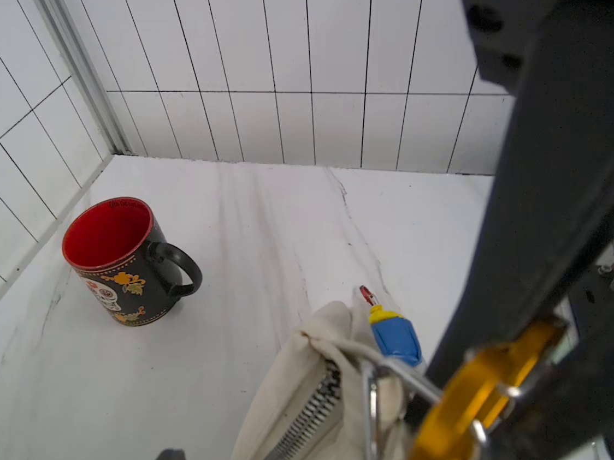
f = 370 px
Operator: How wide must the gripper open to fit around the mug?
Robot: 3.8 inches.
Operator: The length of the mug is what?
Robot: 5.6 inches.
